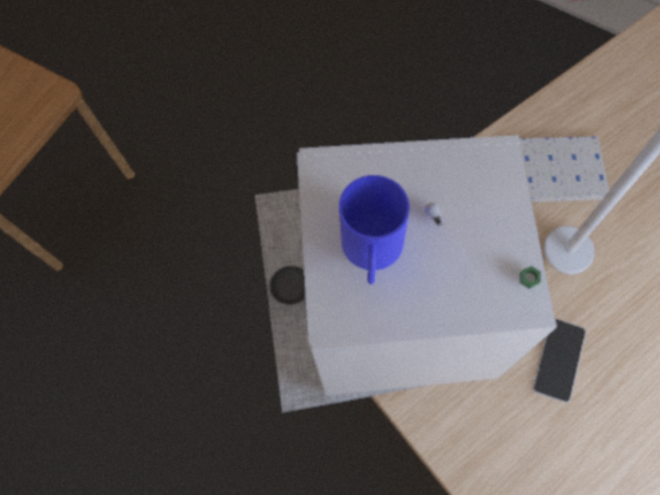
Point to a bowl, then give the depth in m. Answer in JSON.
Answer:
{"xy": [288, 285], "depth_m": 1.221}

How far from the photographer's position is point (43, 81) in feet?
6.018

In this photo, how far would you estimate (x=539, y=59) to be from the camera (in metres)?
2.364

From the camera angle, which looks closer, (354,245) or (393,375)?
(354,245)

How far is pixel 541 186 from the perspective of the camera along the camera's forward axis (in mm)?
1263

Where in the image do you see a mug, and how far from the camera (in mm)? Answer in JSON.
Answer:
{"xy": [373, 217], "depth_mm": 860}

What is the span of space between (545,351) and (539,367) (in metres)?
0.034

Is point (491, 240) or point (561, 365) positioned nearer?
point (491, 240)

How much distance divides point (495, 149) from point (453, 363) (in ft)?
1.105

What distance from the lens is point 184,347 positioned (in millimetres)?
2003

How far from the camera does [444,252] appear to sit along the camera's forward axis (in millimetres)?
840

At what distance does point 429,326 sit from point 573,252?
54.5cm

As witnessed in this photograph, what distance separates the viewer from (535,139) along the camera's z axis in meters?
1.306

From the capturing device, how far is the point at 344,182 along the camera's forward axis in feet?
2.908

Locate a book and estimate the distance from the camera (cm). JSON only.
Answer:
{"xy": [563, 168], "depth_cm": 127.6}

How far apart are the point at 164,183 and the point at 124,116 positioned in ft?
1.027

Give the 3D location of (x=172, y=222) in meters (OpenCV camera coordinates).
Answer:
(-0.517, -0.081, 2.167)

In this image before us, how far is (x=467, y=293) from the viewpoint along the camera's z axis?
81.6cm

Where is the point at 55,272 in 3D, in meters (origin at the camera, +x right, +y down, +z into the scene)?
(-0.869, 0.082, 2.118)

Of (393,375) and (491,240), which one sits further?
(393,375)
